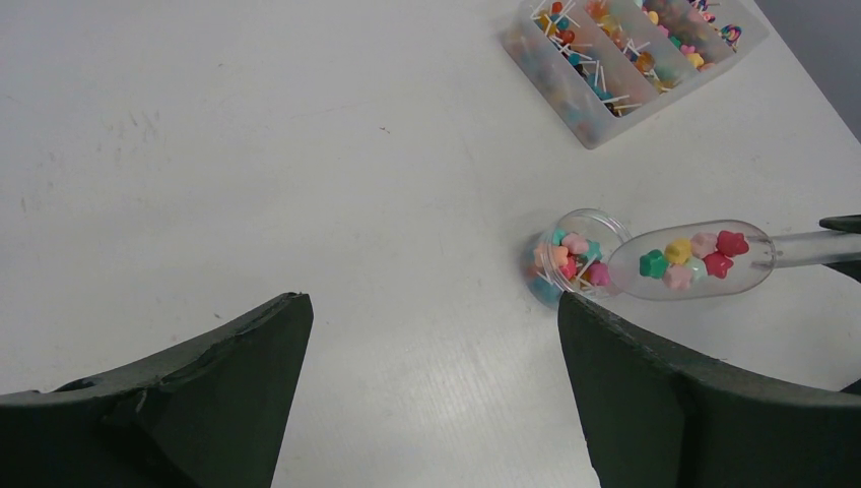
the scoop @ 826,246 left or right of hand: right
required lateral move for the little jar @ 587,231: right
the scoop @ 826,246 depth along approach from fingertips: 0.13 m
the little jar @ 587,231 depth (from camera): 0.41 m
